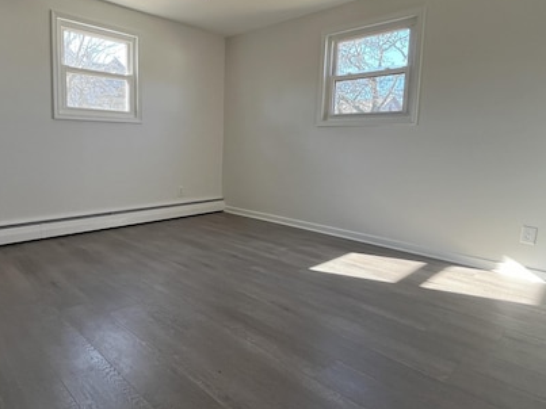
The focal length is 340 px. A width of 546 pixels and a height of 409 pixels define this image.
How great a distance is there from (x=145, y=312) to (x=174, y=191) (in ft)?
9.05

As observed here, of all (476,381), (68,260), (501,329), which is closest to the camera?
(476,381)

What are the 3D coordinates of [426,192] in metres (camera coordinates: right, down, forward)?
(1.43, -0.14, 3.60)

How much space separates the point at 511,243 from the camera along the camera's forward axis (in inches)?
129

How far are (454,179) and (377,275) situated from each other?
1.23 m

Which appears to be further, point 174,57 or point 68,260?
point 174,57

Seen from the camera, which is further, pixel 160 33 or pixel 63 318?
pixel 160 33

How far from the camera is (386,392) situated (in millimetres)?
1623

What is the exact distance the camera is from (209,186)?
5.10m

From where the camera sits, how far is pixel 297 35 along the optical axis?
4.19 meters

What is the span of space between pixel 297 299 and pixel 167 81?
333 cm

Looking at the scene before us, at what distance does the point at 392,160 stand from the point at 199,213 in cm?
269

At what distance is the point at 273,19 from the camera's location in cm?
420

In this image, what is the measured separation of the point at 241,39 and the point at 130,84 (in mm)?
1847

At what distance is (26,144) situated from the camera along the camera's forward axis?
2.98 metres

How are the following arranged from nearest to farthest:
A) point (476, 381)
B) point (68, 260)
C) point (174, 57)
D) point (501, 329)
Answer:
point (476, 381) < point (501, 329) < point (68, 260) < point (174, 57)

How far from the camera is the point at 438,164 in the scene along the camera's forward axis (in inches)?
138

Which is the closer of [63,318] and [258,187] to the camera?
[63,318]

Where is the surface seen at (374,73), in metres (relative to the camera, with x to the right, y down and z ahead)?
(1.05, -1.44, 3.76)

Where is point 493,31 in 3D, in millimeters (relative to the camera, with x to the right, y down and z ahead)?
(1814, -1485, 3099)

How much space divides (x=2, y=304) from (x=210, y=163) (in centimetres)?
347

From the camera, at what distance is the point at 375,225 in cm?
392

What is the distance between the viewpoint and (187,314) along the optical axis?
6.70 ft
